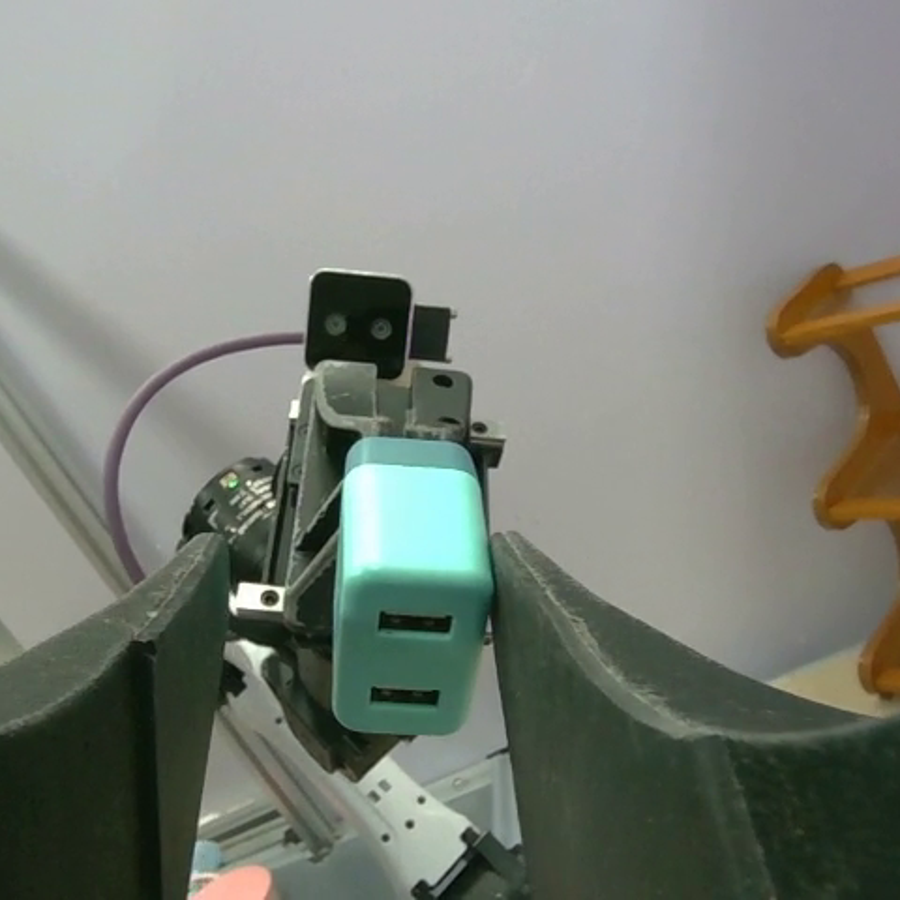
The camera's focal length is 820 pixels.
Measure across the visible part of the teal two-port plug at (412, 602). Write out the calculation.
Physical span: about 5.7 cm
Opposite edges: (404, 734), (424, 439)
Span in pixels = sqrt((424 - 404)^2 + (734 - 439)^2) = 296 px
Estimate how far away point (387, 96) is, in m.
0.657
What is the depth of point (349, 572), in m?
0.137
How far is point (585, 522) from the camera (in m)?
0.750
